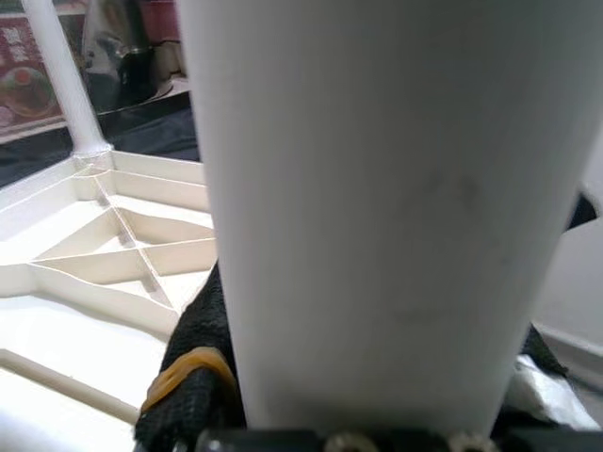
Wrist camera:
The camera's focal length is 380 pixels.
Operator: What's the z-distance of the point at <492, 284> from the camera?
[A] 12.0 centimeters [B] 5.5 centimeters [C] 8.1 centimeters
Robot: B
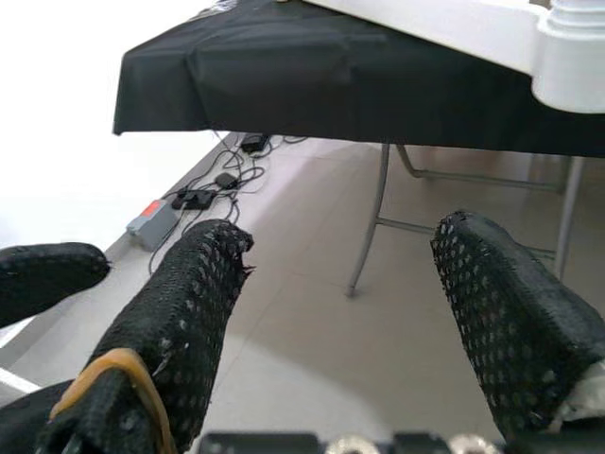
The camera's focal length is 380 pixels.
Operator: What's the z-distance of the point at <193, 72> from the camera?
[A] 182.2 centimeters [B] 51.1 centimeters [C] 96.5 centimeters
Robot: B
